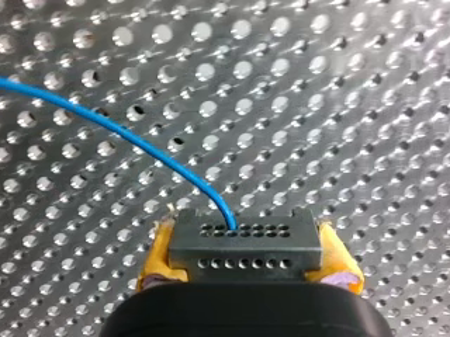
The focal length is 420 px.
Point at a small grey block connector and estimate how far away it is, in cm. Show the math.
Position in the image: (266, 252)
Edge pixels: (169, 245), (319, 245)
Size in the image = 319 - 169 = 150 px
True size ~ 4.1 cm
Depth = focal length * true size / size in the image = 420 * 4.1 / 150 = 11.5 cm
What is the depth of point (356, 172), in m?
0.252
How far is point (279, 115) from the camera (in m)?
0.235
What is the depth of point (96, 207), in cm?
26.1
